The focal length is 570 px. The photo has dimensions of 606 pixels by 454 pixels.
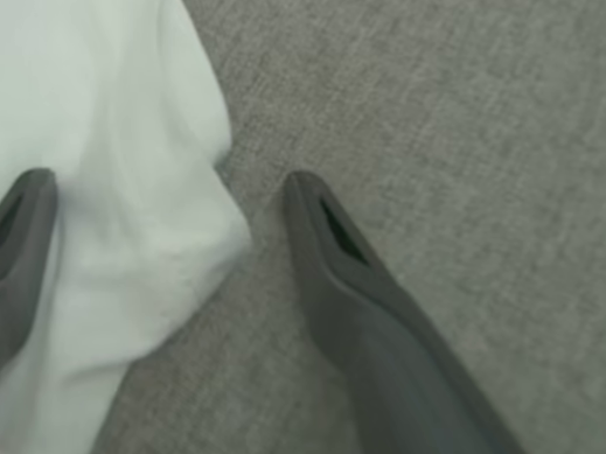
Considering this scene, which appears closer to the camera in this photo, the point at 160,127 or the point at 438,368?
the point at 438,368

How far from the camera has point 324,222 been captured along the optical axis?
0.092 m

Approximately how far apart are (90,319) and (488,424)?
56mm

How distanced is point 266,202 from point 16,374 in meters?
0.049

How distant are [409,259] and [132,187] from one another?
0.152ft

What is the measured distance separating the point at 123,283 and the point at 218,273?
0.051 feet

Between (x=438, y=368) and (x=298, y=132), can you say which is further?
(x=298, y=132)

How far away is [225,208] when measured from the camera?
0.316 ft

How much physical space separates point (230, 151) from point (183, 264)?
0.073 ft

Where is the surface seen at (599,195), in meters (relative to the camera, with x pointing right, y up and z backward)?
(0.048, 0.006, -0.109)

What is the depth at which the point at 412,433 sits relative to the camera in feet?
0.232

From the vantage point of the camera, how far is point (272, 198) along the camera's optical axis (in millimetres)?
100

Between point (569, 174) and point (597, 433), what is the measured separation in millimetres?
40

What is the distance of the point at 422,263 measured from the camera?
0.100m

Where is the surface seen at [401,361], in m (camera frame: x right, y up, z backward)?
(0.011, -0.016, -0.076)

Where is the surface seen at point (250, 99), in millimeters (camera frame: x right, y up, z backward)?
(-9, 23, -103)

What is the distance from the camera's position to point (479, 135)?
10.8cm

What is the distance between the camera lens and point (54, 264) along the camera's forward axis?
0.090 m

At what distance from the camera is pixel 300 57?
0.107m

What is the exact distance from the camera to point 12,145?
0.308 feet
